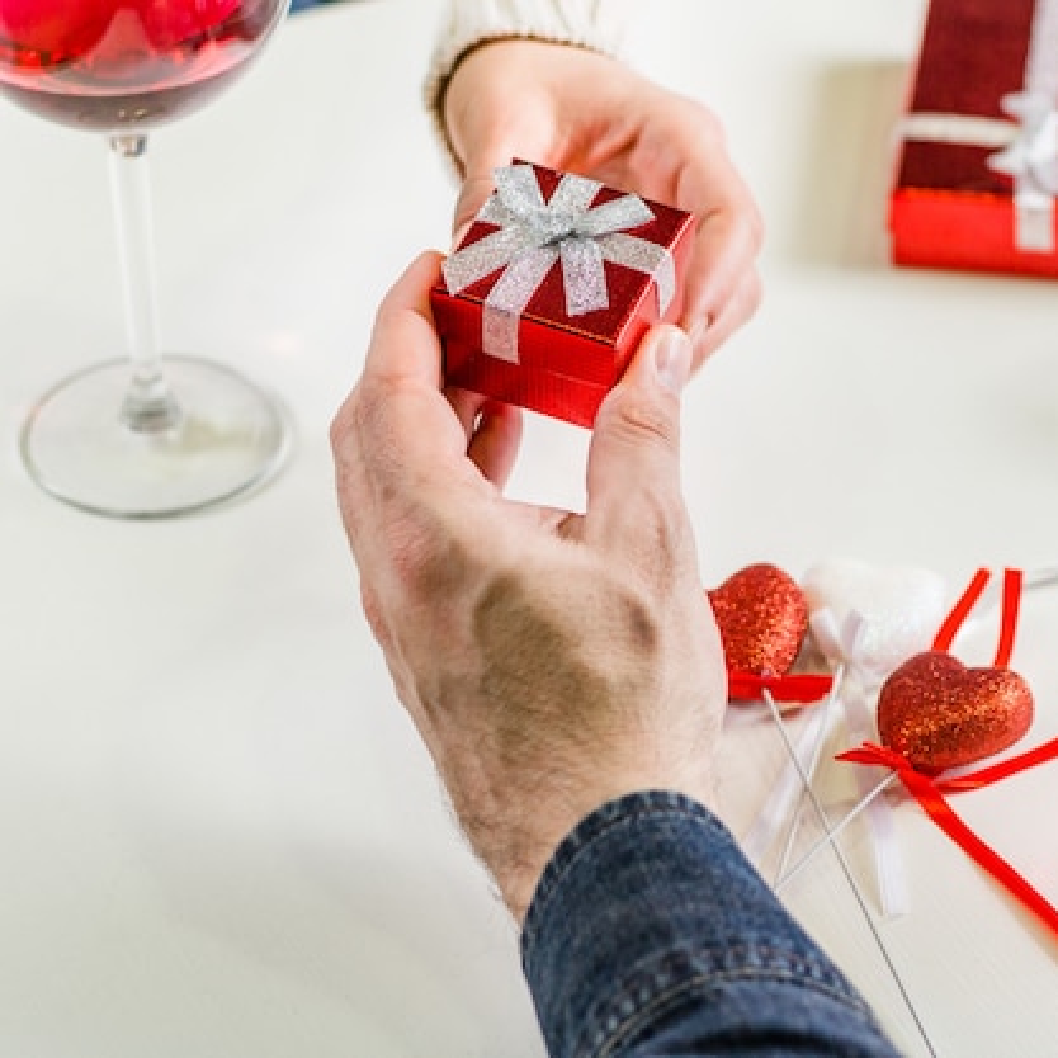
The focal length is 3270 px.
Q: Could you estimate how far the silver ribbon bow on gift box at (551, 244) is from the camera? Tell me briefly.
A: Roughly 79.4 centimeters from the viewpoint.
Q: Checking: how far is the red glitter heart ornament at (952, 711) from the silver ribbon bow on gift box at (551, 244)? Tell me briefly.
A: 15.0 centimeters
Q: What's the range from the camera to the small red gift box at (556, 290)? Tell me briefly.
A: It's 78.6 centimeters away.
Q: What's the distance to the red glitter heart ornament at (952, 711) from the camera position? Tell me briefly.
A: It's about 80.1 centimeters away.
Q: please estimate depth for the spot at (866, 589)
Tell me briefly.
A: 83.9 centimeters from the camera.
Q: How far off is the spot at (348, 277) from whoever took this picture? Tell me briefly.
A: About 94.7 centimeters from the camera.
Q: In this photo, does the spot at (775, 643) lie less than 200 centimeters from the point the shot was taken from?
A: yes
